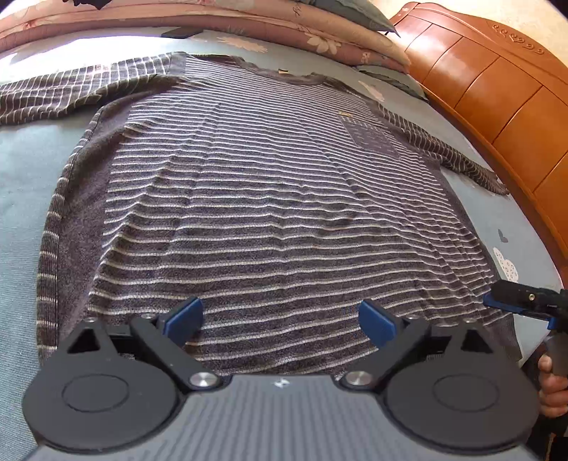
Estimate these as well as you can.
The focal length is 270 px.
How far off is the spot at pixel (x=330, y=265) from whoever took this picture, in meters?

0.202 m.

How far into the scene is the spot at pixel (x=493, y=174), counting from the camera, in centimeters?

63.5 cm.

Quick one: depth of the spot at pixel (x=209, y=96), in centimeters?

30.7 cm.

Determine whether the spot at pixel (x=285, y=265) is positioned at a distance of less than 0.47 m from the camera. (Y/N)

Y.

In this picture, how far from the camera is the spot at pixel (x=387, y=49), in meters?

0.842 m.

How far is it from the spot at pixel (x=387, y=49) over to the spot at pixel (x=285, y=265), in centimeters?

114.6 cm.

